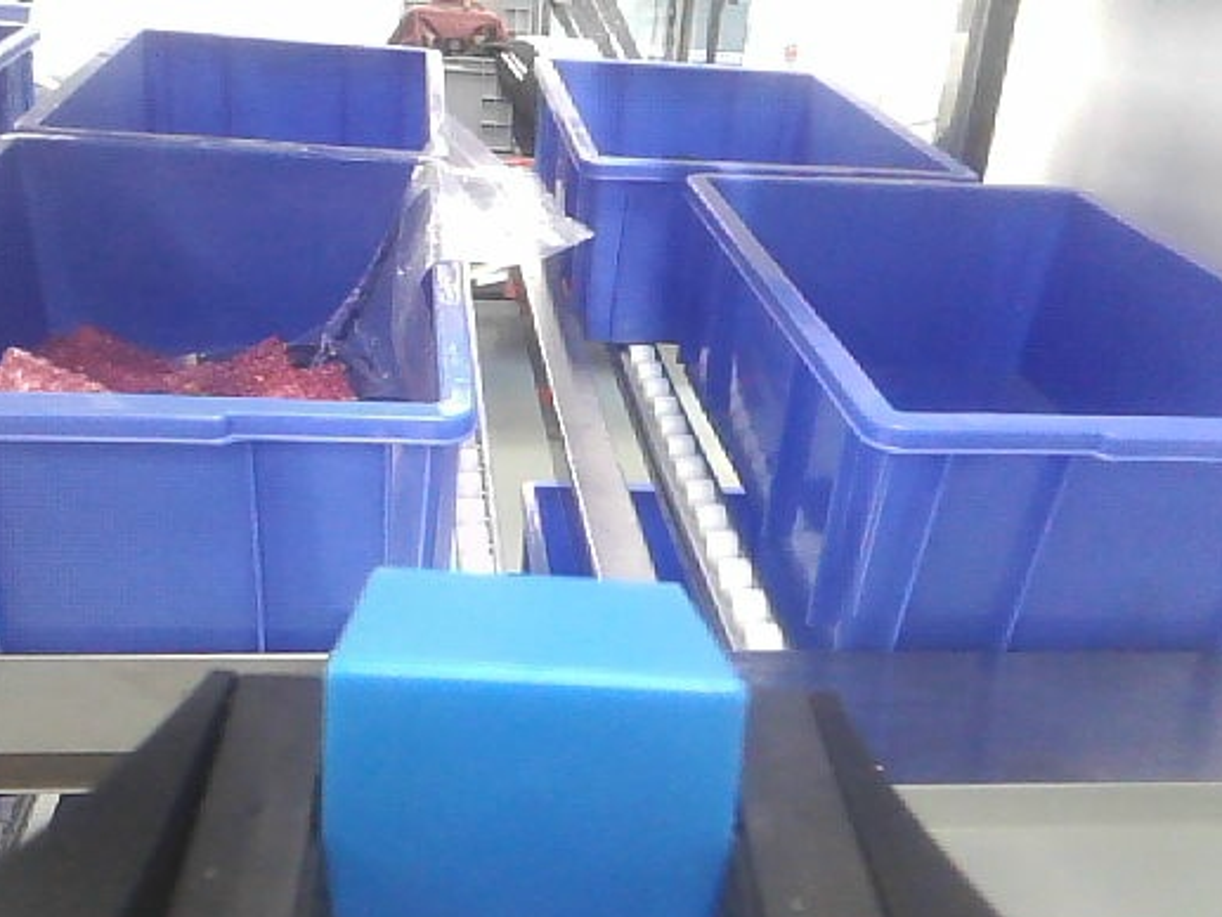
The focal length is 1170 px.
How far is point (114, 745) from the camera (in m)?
0.630
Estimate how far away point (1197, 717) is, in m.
0.599
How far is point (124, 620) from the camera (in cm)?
61.1
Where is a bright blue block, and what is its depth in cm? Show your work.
Position in the image: (535, 816)
Opposite edges: (322, 807), (733, 825)
Apparent span = √((733 - 322)² + (825 - 807)²) = 411 px
Physical span ≈ 3.3 cm
Distance from the camera = focal length × physical span / apparent span = 1170 × 3.3 / 411 = 9.4 cm
